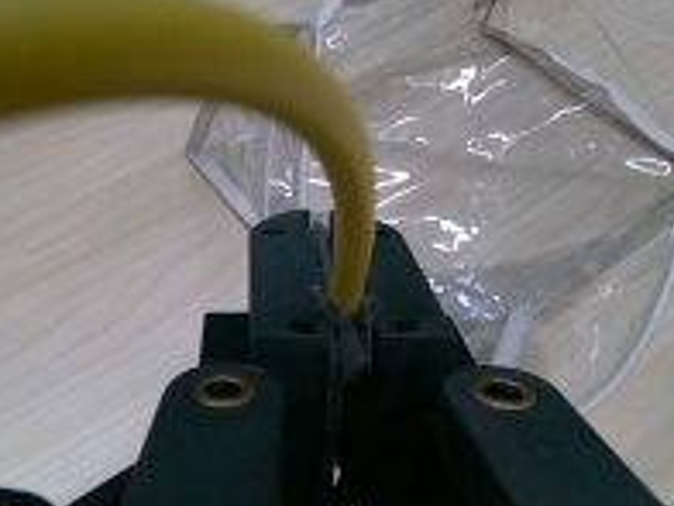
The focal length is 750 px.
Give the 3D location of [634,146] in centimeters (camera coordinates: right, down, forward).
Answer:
(18.1, -6.6, 48.0)

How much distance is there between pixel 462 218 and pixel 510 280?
0.163 feet

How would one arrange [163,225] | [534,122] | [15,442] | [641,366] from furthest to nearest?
[534,122] → [163,225] → [641,366] → [15,442]

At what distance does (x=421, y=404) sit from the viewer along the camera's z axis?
0.280 feet

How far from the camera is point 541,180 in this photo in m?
0.46

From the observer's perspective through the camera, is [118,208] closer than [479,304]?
No

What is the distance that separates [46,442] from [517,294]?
0.799 ft

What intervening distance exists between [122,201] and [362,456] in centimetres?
36.6

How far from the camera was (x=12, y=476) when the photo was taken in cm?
32.0

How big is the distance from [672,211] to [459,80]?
15.6cm

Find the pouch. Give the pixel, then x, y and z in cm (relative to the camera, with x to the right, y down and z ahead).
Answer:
(562, 115), at (14.3, -8.9, 49.5)

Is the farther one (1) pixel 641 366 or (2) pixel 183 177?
(2) pixel 183 177

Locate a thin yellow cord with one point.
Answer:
(46, 32)

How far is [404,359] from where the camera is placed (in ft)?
0.28

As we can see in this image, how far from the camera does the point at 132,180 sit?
435 mm

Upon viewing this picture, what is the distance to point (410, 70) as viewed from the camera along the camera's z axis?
512 millimetres

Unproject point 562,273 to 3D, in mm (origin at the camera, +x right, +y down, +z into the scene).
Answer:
(118, 11, 410)

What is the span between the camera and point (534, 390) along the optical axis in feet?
0.26

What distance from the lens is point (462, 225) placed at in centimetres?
43.1
